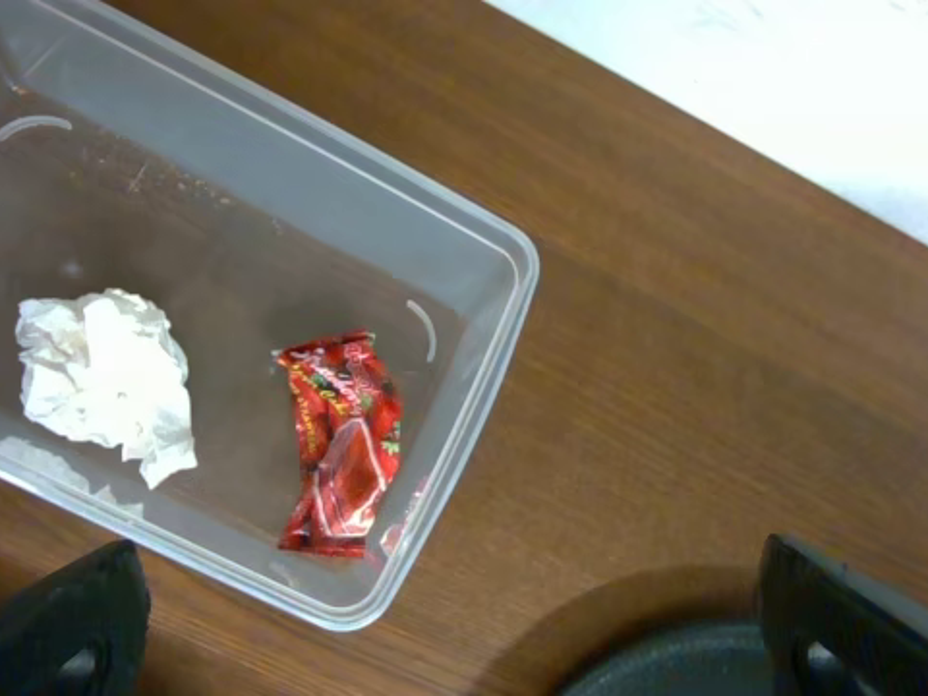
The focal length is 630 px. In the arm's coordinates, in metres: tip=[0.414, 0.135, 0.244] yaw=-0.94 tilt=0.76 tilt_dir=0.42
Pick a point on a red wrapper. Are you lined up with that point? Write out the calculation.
Red wrapper: pixel (345, 397)
Spot straight below the gripper: (364, 542)
Gap right in the image ≈ -0.013 m
Gap up in the image ≈ 0.072 m
Image right, in the arm's axes = (cos(yaw), sin(yaw)) = (cos(-0.94), sin(-0.94)) = (0.590, -0.808)
Image up, in the arm's axes = (-sin(yaw), cos(yaw)) = (0.808, 0.590)
Move = gap right × image right + gap up × image up = -0.013 × (0.590, -0.808) + 0.072 × (0.808, 0.590) = (0.051, 0.053) m
New position = tip + move = (0.414, 0.135) + (0.051, 0.053) = (0.465, 0.188) m
Distance to move = √(0.051² + 0.053²) = 0.074 m
Lined up (within 0.02 m)? 0.074 ≥ 0.02, so no
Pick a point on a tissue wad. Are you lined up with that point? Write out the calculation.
Tissue wad: pixel (103, 393)
Spot straight below the gripper: (364, 542)
Gap right in the image ≈ -0.125 m
Gap up in the image ≈ 0.066 m
Image right, in the arm's axes = (cos(yaw), sin(yaw)) = (cos(-0.94), sin(-0.94)) = (0.590, -0.808)
Image up, in the arm's axes = (-sin(yaw), cos(yaw)) = (0.808, 0.590)
Move = gap right × image right + gap up × image up = -0.125 × (0.590, -0.808) + 0.066 × (0.808, 0.590) = (-0.020, 0.140) m
New position = tip + move = (0.414, 0.135) + (-0.020, 0.140) = (0.394, 0.275) m
Distance to move = √((-0.020)² + 0.140²) = 0.141 m
Lined up (within 0.02 m)? 0.141 ≥ 0.02, so no
